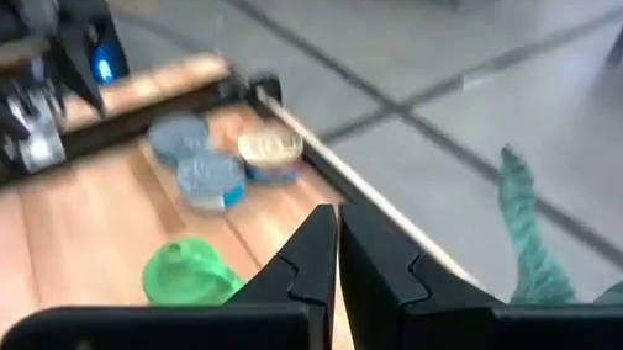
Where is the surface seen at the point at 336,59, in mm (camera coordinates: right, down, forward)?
(159, -747, 2579)

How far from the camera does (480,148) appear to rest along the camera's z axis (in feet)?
6.294

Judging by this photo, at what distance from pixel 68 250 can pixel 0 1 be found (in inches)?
11.03

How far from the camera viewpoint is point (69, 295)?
0.427m

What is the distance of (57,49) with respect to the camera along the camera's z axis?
13.39 inches

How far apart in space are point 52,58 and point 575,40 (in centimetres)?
326.8

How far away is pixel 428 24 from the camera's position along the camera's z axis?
2.950m

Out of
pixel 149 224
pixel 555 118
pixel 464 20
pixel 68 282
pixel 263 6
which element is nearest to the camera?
pixel 68 282

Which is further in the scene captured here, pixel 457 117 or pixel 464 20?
pixel 464 20

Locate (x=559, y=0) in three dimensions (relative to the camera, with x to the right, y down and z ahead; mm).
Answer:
(2033, -1431, 3237)

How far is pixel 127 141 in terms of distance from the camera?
0.609 metres

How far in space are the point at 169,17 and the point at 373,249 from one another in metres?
3.481

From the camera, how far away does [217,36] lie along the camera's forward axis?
2840 mm

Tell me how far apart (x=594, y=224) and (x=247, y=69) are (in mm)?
1956

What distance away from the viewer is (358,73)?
2.443 metres

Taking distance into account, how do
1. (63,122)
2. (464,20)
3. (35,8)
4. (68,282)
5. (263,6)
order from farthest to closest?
(263,6), (464,20), (63,122), (68,282), (35,8)

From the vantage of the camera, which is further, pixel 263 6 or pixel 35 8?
pixel 263 6

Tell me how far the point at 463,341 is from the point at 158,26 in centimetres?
338.5

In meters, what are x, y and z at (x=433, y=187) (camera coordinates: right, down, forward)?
(0.519, 0.054, 1.725)

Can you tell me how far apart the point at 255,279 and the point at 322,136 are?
6.389 ft

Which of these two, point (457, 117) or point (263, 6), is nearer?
point (457, 117)

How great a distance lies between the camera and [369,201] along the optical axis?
50.0 cm

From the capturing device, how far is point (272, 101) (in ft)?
2.187
